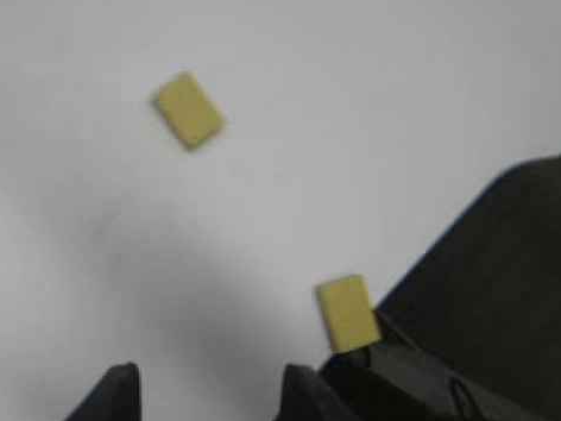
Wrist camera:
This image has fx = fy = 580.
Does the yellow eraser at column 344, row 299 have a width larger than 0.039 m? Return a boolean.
False
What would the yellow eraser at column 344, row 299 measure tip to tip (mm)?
32 mm
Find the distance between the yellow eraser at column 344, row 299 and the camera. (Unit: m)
0.272 m
